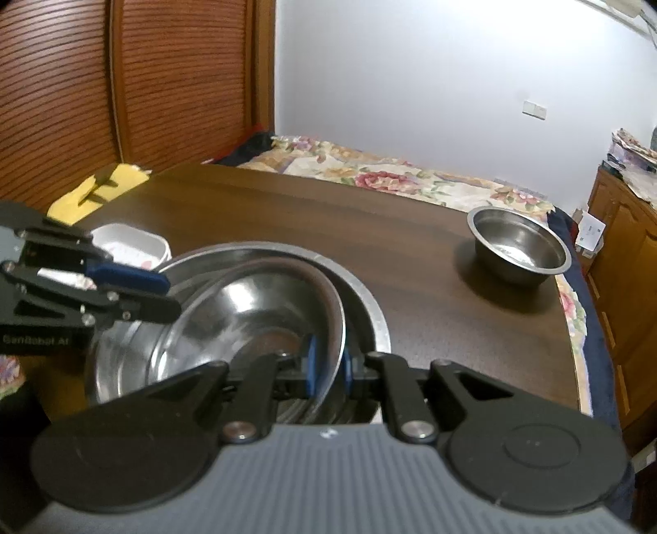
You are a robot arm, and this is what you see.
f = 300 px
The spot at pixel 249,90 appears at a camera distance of 1.178 m.
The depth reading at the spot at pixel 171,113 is 0.867 m.
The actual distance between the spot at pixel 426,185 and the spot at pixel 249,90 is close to 0.892 m.
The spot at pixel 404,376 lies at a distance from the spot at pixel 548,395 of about 0.185 m.
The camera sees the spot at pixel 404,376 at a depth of 0.081 m.
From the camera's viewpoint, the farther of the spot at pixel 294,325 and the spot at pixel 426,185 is the spot at pixel 426,185.
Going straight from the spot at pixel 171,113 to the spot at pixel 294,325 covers 1.067 m.
